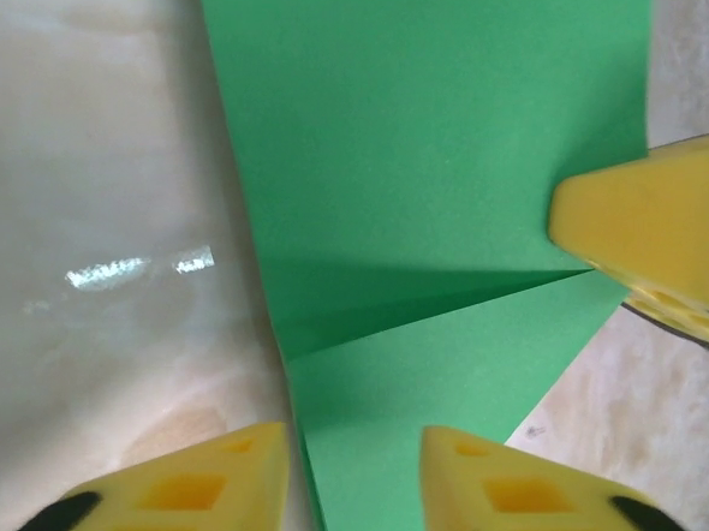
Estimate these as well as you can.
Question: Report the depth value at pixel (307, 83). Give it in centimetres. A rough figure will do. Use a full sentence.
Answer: Measured from the camera, pixel (307, 83) is 11 centimetres away.

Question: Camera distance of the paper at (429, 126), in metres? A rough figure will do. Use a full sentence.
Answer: Along the camera's viewing axis, the paper at (429, 126) is 0.13 metres out.

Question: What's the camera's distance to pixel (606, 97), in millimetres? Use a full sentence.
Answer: The distance from the camera to pixel (606, 97) is 148 millimetres.

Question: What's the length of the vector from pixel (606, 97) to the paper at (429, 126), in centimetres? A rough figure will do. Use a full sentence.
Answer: The 3D distance between pixel (606, 97) and the paper at (429, 126) comes to 6 centimetres.

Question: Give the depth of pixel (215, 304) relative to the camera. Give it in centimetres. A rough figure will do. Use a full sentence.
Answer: The distance from the camera to pixel (215, 304) is 12 centimetres.

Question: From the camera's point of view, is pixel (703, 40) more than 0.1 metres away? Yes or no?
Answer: yes

